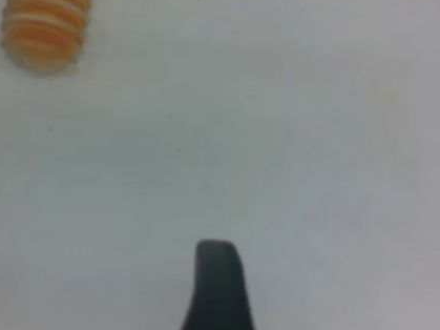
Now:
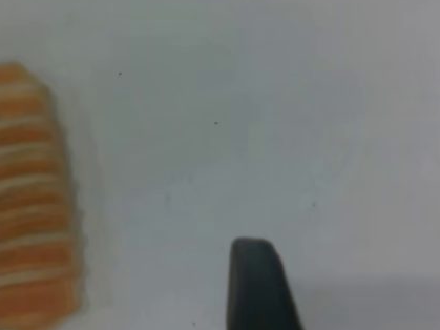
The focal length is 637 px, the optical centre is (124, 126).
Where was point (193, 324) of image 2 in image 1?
[142, 104]
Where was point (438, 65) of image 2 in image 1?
[351, 14]
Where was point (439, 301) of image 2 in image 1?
[301, 139]
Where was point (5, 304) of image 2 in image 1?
[32, 32]
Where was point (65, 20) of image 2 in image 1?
out of view
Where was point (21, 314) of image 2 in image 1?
[40, 42]
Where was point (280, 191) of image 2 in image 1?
[226, 50]
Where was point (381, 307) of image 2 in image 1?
[264, 131]
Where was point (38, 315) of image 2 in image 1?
[50, 47]
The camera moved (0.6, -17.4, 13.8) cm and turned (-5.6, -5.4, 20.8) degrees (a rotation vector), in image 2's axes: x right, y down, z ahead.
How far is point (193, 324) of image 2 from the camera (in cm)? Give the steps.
In image 1: (142, 104)
Lens distortion: small
Corrected for the turn = (142, 104) rotated by (5.6, 5.4, -20.8) degrees = (181, 26)
Shift in y = 26 - 324 = -298 px
Pixels from centre = 26 - 126 = -100 px
Depth = (focal length * move down - pixels from centre * move ahead) / shift = (637 * (-17.4) - (-100) * 13.8) / (-298) = (-11083.8 - (-1380)) / (-298) = -9703.8 / (-298) = 32.6 cm
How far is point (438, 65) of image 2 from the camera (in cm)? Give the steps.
In image 1: (351, 14)
Lens distortion: small
Corrected for the turn = (351, 14) rotated by (5.6, 5.4, -20.8) degrees = (357, -146)
Shift in y = -146 - 65 = -211 px
Pixels from centre = -146 - 126 = -272 px
Depth = (focal length * move down - pixels from centre * move ahead) / shift = (637 * (-17.4) - (-272) * 13.8) / (-211) = (-11083.8 - (-3753.6)) / (-211) = -7330.2 / (-211) = 34.7 cm
